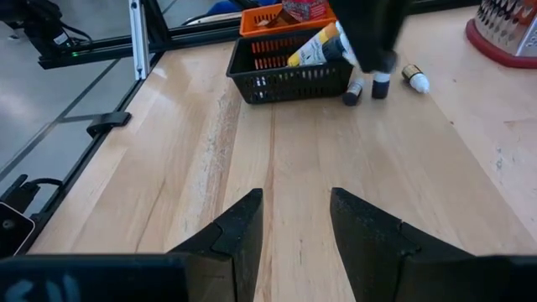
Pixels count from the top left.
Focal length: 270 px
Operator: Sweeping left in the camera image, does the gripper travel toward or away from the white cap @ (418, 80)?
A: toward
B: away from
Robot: B
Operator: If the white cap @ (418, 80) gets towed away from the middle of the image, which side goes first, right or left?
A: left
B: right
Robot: B
